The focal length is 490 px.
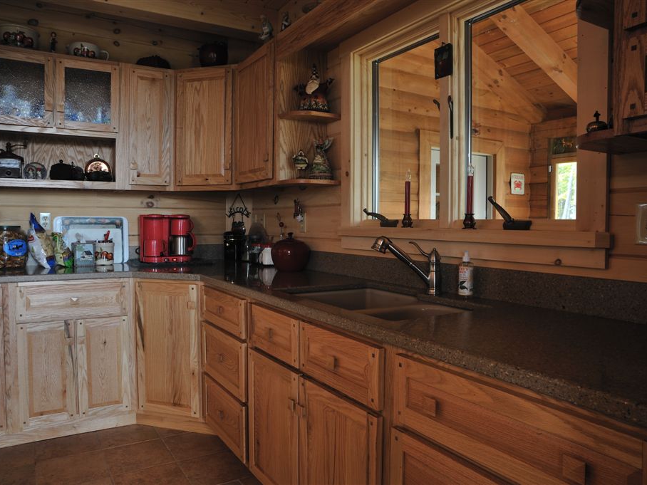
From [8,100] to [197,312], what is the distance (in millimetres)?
1629

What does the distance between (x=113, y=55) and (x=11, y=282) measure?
1.69 meters

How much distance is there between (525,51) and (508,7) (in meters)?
0.18

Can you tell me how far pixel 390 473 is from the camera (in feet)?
4.20

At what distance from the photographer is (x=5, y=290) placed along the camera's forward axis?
8.03 feet

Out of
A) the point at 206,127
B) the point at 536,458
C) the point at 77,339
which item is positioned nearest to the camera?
the point at 536,458

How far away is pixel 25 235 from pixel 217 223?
4.14 feet

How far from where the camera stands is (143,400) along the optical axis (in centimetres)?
275

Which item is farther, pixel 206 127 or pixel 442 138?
pixel 206 127

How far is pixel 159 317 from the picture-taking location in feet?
8.82

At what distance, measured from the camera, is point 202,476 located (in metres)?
2.25

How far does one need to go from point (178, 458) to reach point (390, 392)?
1.61m

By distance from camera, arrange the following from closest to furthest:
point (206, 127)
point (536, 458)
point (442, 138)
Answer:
point (536, 458)
point (442, 138)
point (206, 127)

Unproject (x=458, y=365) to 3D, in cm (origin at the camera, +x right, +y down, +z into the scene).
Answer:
(29, 27, 106)

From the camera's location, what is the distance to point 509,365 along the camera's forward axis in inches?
37.2

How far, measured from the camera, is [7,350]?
2.47m

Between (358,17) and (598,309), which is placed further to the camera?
(358,17)

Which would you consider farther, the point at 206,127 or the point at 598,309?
the point at 206,127

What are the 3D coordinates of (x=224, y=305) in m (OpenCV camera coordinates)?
(-0.47, 0.30, 2.30)

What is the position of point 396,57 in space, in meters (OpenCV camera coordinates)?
(0.35, -0.89, 2.34)

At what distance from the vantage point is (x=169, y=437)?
2656 mm

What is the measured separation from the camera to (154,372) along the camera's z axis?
2.72m

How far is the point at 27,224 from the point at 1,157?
438 millimetres
